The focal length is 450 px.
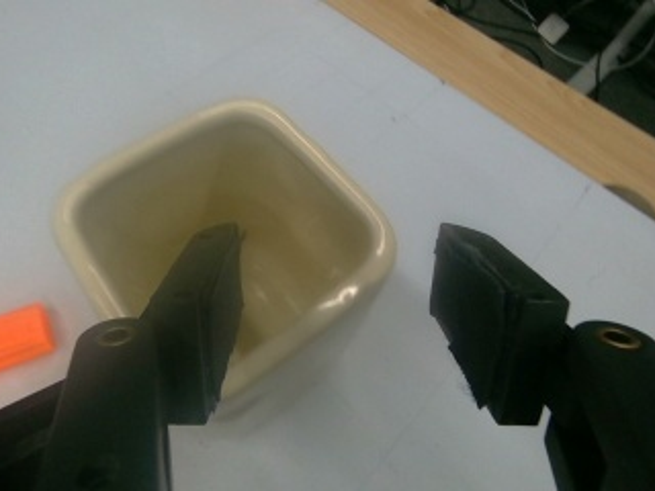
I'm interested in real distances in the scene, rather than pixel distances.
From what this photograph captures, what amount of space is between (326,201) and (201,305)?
80 millimetres

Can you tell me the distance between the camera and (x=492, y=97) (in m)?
0.351

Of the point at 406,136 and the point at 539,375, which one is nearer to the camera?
the point at 539,375

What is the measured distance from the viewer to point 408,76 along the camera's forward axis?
0.322m

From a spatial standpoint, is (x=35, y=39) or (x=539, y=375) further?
(x=35, y=39)

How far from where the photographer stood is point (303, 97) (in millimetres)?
301

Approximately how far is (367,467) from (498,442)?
6.4 centimetres

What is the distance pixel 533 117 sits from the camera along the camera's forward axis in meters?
0.345

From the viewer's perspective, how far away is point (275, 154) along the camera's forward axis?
0.148 m

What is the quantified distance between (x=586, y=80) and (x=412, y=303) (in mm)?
1474

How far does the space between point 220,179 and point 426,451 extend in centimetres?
15.4

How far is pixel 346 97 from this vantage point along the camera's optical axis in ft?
1.002

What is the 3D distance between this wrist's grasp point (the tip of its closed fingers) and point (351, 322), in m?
0.122

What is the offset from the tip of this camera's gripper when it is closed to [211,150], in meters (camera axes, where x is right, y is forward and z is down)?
(-0.043, 0.043, -0.042)

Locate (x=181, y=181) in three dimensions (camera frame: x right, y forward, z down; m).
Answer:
(-0.053, 0.157, -0.023)

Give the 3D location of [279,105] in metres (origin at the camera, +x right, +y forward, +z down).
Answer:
(-0.032, 0.294, -0.093)

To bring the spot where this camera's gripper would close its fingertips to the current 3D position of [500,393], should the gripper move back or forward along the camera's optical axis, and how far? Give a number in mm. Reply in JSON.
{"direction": "back", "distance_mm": 31}

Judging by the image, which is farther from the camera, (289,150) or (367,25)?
(367,25)

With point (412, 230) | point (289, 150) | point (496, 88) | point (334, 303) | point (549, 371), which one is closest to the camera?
point (549, 371)

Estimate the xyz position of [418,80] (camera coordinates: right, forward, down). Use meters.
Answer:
(0.065, 0.321, -0.118)

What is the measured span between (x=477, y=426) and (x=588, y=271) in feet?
0.386

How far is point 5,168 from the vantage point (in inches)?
9.67

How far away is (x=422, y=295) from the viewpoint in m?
0.243

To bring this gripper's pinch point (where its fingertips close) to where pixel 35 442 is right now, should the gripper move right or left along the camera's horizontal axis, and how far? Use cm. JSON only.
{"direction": "left", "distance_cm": 4.4}

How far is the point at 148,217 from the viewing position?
6.16 inches

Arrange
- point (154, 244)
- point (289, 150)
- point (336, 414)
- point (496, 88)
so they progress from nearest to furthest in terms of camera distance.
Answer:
point (289, 150) → point (154, 244) → point (336, 414) → point (496, 88)

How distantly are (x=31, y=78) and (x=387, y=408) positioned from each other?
0.977 feet
